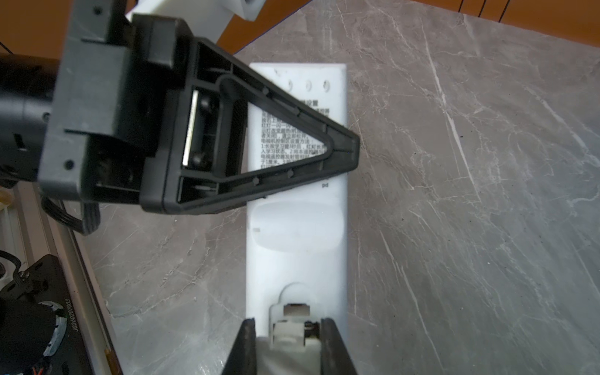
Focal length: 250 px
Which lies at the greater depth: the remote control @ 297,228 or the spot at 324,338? the remote control @ 297,228
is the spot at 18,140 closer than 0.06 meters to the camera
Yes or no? no
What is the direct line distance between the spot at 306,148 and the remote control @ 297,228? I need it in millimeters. 35 millimeters
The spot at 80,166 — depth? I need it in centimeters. 7.2 centimeters
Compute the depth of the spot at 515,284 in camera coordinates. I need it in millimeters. 235 millimeters
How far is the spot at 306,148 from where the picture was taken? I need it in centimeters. 11.6 centimeters
